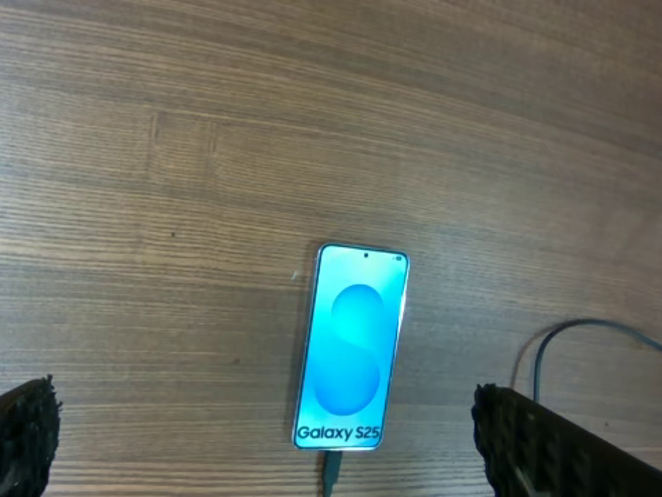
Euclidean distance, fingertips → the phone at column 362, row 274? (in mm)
Close to 226 mm.
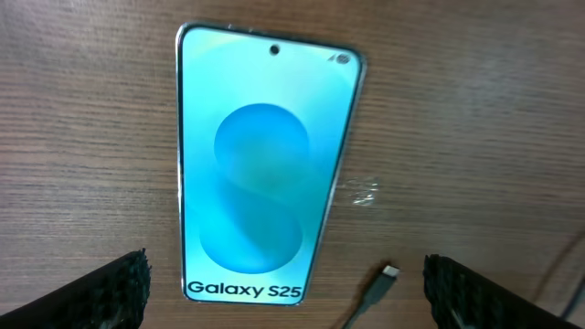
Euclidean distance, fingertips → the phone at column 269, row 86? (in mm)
Close to 68 mm.
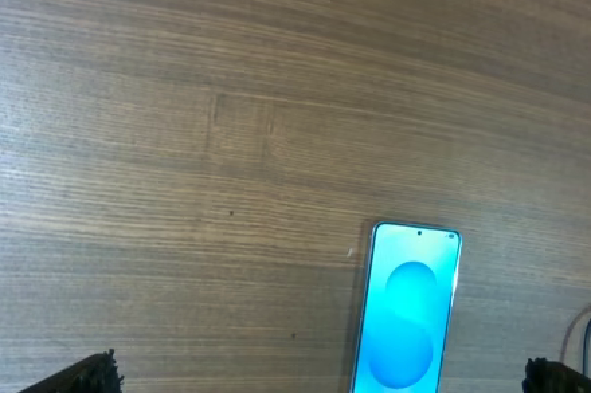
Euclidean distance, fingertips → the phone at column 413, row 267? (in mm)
Close to 226 mm.
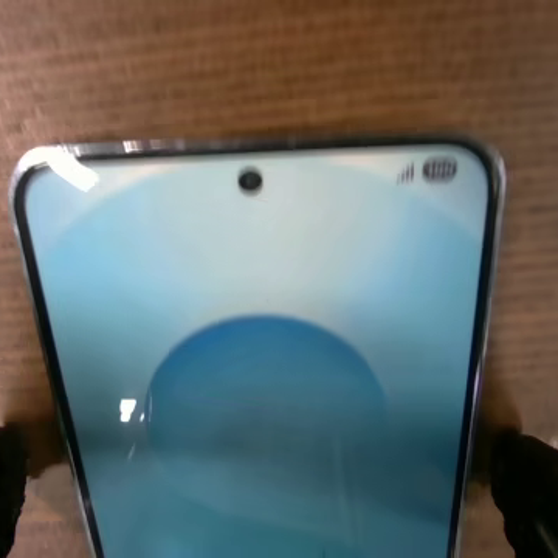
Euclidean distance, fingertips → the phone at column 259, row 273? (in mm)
Close to 37 mm.
